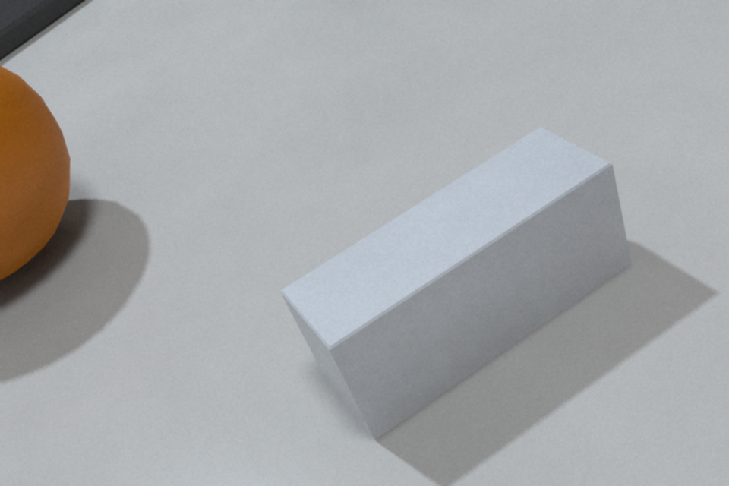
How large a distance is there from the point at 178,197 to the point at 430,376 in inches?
5.31

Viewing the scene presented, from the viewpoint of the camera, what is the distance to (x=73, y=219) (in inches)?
12.05

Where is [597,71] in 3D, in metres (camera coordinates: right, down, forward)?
(0.070, -0.052, 0.272)

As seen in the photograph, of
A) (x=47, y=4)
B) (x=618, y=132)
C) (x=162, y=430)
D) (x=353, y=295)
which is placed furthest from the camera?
(x=47, y=4)

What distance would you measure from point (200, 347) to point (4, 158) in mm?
81

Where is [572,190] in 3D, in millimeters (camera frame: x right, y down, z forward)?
(43, -11, 187)

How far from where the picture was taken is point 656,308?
0.637 ft

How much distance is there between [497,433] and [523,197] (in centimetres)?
4.9

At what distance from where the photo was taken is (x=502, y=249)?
18.5cm

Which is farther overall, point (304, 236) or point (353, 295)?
point (304, 236)

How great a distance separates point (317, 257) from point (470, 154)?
5.4 cm

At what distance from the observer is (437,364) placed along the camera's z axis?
0.190m

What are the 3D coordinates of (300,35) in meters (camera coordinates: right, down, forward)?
(-0.026, -0.083, 0.360)

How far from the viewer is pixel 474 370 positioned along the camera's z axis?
197mm

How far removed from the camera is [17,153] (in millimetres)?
259

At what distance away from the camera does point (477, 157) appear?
25.8 cm

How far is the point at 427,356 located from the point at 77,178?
189 mm

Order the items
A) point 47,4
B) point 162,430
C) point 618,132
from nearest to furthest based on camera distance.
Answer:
point 162,430, point 618,132, point 47,4

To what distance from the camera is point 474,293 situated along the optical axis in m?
0.186

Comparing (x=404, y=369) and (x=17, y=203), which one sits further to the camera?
(x=17, y=203)

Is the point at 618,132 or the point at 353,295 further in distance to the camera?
the point at 618,132

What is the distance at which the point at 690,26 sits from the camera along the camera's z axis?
0.898ft

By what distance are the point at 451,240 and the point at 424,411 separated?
3.7cm
